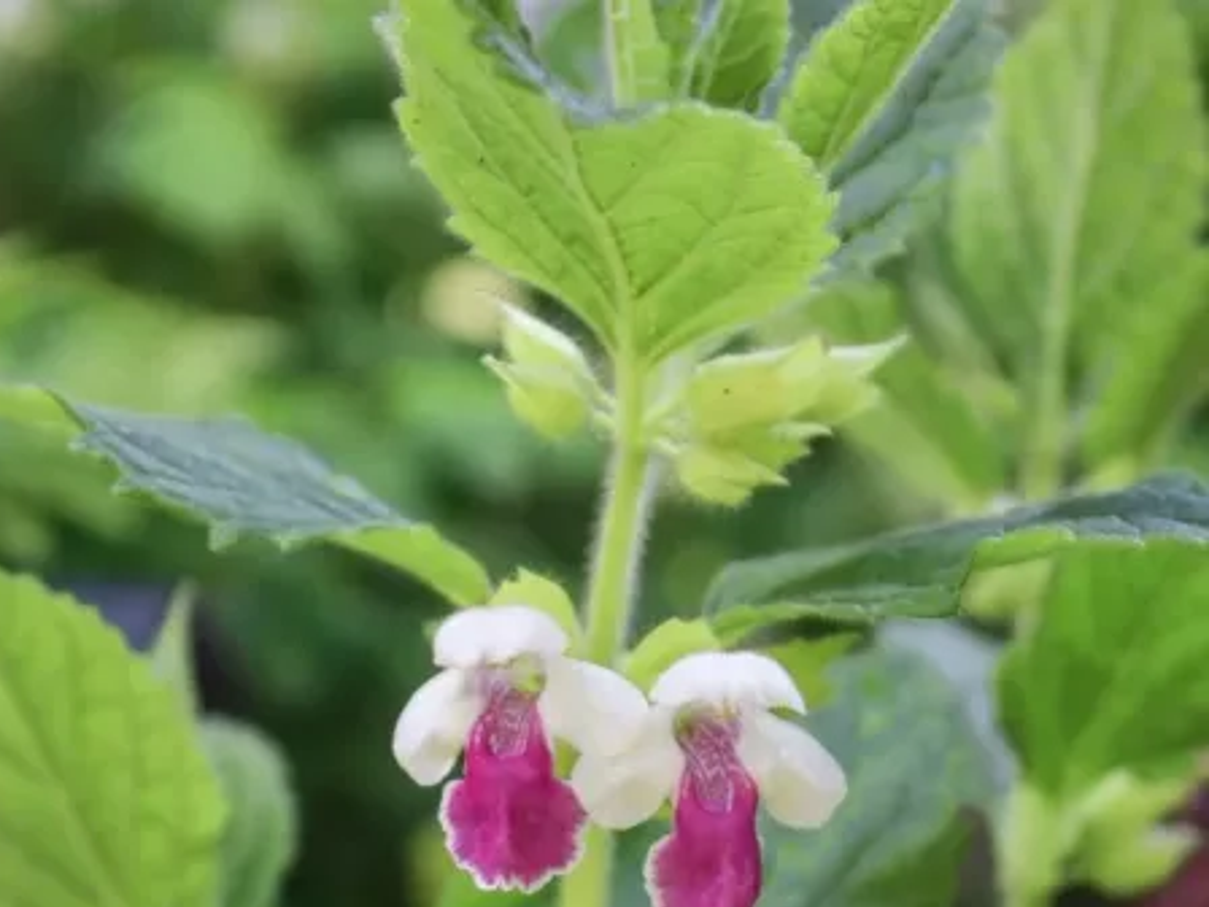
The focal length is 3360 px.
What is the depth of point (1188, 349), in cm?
50.6
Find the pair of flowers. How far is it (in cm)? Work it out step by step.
Location: (616, 762)
Opposite edges: (406, 708), (827, 816)
Span in the image = √((827 − 406)² + (816 − 708)²) = 435 px
True span ≈ 5.2 cm
Distance = focal length × true span ÷ span in the image = 3360 × 5.2 ÷ 435 = 40.2 cm
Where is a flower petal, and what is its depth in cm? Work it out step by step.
Location: (729, 684)
Opposite edges: (657, 681), (800, 692)
Span in the image = √((800 − 657)² + (692 − 681)²) = 143 px
True span ≈ 1.7 cm
Distance = focal length × true span ÷ span in the image = 3360 × 1.7 ÷ 143 = 39.9 cm
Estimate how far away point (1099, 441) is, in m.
0.52
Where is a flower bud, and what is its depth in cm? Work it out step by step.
Location: (543, 376)
Opposite edges: (503, 306), (576, 430)
Span in the image = √((576 − 503)² + (430 − 306)²) = 144 px
True span ≈ 1.8 cm
Distance = focal length × true span ÷ span in the image = 3360 × 1.8 ÷ 144 = 42.0 cm
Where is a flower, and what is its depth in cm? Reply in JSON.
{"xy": [713, 786], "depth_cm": 40.3}
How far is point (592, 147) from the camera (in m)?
0.37
